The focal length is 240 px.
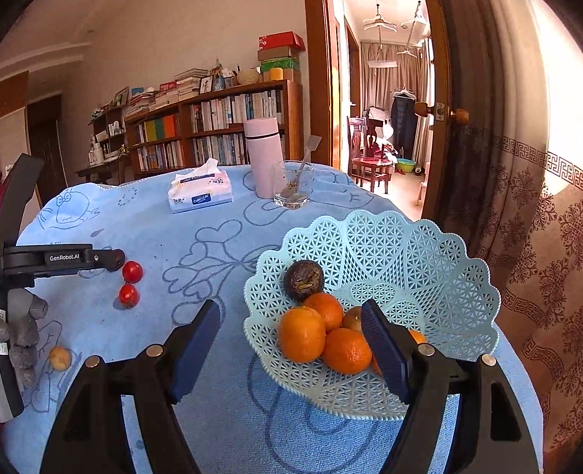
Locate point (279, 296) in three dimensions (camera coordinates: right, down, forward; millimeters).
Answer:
(-11, 54, 210)

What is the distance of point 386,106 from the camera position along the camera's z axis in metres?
4.029

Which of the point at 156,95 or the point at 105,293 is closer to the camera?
the point at 105,293

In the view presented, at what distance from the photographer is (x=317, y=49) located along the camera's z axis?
3.536ft

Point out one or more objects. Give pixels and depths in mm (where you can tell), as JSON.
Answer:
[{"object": "pale blue lattice basket", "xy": [436, 260], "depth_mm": 210}, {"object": "dark fruit", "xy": [303, 280], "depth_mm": 204}, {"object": "small yellow-brown fruit", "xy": [59, 357]}, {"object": "curtain", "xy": [539, 229]}]

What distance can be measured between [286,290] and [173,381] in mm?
153

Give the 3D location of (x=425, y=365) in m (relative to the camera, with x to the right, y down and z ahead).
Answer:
(0.046, 0.044, 0.062)

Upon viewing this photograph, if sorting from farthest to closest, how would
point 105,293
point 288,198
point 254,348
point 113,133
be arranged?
point 113,133 > point 288,198 > point 105,293 > point 254,348

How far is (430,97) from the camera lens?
309.6cm

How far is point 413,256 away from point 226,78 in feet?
4.969

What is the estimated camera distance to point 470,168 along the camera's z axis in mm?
736

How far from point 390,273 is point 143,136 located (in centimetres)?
225.3

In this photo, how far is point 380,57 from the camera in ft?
11.423

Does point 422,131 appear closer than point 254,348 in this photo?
No

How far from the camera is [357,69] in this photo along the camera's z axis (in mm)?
3487

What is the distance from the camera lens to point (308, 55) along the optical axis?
1.119m

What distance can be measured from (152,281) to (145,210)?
0.822 feet

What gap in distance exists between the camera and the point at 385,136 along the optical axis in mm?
2675
